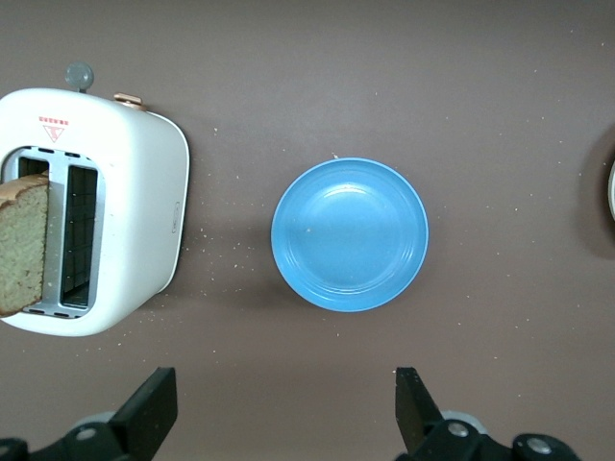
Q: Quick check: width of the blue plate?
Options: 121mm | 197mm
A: 197mm
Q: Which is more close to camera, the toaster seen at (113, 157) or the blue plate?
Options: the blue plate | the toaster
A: the toaster
